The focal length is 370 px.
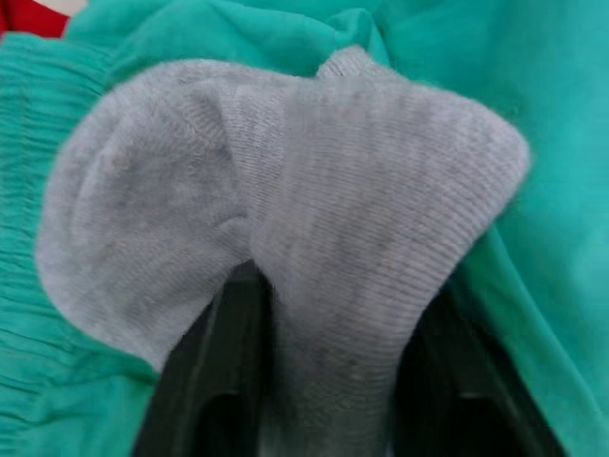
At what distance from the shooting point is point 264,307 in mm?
72

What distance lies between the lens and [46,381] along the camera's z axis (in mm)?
99

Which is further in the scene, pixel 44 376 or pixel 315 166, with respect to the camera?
pixel 44 376

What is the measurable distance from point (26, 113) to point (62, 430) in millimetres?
88

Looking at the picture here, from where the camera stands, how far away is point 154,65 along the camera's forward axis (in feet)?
0.318

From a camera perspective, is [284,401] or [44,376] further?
[44,376]

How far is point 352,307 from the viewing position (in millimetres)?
61

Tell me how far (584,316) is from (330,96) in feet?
0.212

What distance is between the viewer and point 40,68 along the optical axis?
10.4cm

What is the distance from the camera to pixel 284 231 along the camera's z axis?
71 mm

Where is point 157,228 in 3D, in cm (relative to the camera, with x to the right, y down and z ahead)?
(-3.5, 0.1, 8.8)

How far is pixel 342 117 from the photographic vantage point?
6.6cm

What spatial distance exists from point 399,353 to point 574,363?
3.9 cm

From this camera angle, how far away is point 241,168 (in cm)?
8.3

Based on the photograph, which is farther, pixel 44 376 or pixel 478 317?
pixel 44 376

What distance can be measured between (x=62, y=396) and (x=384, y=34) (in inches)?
5.15

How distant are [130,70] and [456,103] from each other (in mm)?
83

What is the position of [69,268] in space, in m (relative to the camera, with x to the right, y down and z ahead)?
(-0.056, 0.010, 0.088)

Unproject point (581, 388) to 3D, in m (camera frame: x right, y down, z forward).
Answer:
(0.051, 0.030, 0.068)

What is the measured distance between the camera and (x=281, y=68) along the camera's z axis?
9.9cm

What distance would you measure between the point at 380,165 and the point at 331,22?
0.192 feet
